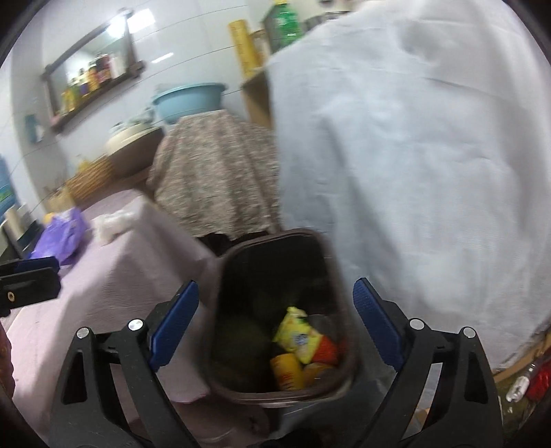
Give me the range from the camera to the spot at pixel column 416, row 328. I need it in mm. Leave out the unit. 62
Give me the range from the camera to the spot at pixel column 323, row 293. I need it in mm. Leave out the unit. 483
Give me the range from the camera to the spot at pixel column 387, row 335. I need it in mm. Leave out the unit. 69
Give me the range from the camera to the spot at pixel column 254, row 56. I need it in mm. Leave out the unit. 835
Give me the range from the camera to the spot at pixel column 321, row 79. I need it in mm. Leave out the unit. 298
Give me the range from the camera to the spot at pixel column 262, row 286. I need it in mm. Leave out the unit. 489
